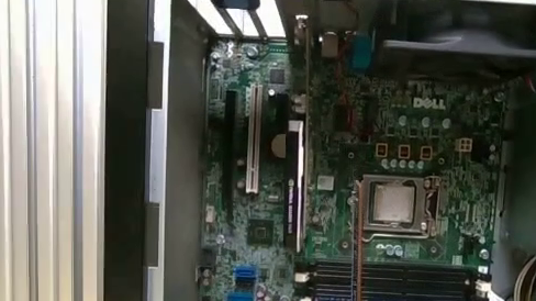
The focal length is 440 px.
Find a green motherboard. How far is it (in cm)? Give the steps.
Pixel: (426, 136)
Edges: (204, 184), (496, 199)
Size in the image = sqrt((496 - 204)^2 + (199 - 184)^2) = 292 px
Real size ≈ 24.5 cm
Distance = focal length * real size / size in the image = 440 * 24.5 / 292 = 36.9 cm
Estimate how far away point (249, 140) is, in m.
0.34
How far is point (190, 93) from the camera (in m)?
0.32
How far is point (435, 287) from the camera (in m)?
0.36
